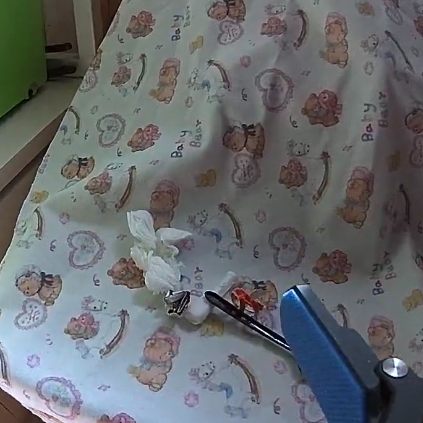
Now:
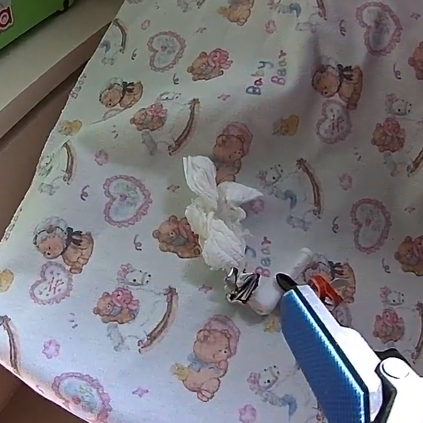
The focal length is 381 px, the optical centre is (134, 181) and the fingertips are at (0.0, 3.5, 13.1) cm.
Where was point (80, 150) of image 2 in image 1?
[48, 213]
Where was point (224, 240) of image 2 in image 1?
[161, 270]
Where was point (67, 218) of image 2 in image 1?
[40, 265]
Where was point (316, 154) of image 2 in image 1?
[234, 198]
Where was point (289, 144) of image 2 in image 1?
[210, 193]
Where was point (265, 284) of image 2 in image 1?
[196, 300]
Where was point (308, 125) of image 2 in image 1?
[225, 176]
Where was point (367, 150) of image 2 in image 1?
[276, 188]
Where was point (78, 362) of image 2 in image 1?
[54, 368]
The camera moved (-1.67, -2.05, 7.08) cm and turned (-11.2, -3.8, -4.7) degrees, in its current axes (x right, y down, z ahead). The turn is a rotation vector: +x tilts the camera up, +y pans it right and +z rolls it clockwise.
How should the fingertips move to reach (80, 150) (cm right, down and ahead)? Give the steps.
In image 1: (48, 213)
Lens distortion: too large to triangulate
Depth by eye ≈ 26.2 cm
Right of the camera = (x − centre x) × depth / focal length = (80 − 134) × 26.2 / 381 = -3.7 cm
Down from the camera = (y − centre y) × depth / focal length = (150 − 181) × 26.2 / 381 = -2.1 cm
From the fingertips = (right, down, depth) − fingertips = (-3.7, -2.1, 26.2) − (0.0, 3.5, 13.1) = (-3.7, -5.6, 13.1) cm
Between the fingers? no
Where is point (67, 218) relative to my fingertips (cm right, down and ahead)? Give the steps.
In image 1: (40, 265)
Lens distortion: too large to triangulate
Depth by eye ≈ 23.9 cm
Right of the camera = (x − centre x) × depth / focal length = (67 − 134) × 23.9 / 381 = -4.2 cm
Down from the camera = (y − centre y) × depth / focal length = (218 − 181) × 23.9 / 381 = 2.3 cm
From the fingertips = (right, down, depth) − fingertips = (-4.2, 2.3, 23.9) − (0.0, 3.5, 13.1) = (-4.2, -1.2, 10.8) cm
Between the fingers? no
